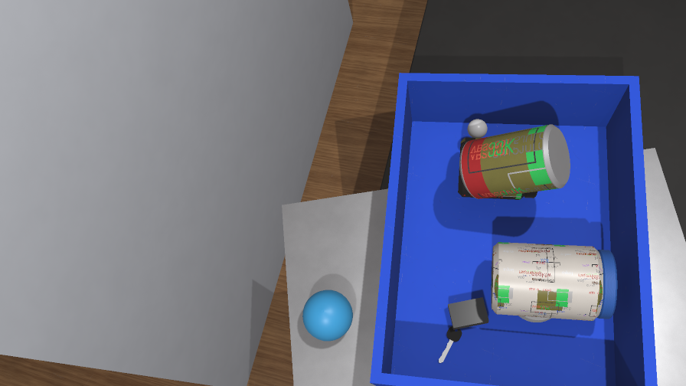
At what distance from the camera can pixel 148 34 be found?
2.593ft

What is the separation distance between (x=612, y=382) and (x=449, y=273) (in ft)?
0.781

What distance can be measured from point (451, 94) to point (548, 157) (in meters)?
0.204

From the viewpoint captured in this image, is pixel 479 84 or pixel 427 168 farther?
pixel 427 168

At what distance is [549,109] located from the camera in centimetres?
82.7

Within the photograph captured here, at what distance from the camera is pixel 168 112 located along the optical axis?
87.0 centimetres

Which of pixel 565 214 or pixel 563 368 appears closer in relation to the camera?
pixel 563 368

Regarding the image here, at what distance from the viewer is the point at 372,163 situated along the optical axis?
156.8 cm

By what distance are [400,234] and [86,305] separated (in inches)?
16.41

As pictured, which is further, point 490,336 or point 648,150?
point 648,150

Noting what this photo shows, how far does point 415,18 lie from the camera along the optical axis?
5.595ft

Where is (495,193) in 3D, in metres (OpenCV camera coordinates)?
(0.182, 0.000, 0.715)

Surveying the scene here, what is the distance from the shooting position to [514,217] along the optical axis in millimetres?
829

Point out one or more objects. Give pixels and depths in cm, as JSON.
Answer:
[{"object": "key", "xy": [452, 338], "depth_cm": 78.2}, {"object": "can", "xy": [515, 162], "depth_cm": 67.6}, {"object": "ball", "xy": [328, 315], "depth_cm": 75.9}, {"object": "jar", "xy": [553, 281], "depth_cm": 68.6}]

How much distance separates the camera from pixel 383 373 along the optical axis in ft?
2.202

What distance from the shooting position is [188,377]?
110.1cm

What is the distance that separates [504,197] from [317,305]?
28.7cm

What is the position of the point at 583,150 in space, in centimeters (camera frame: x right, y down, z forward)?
(34.1, -6.0, 84.6)
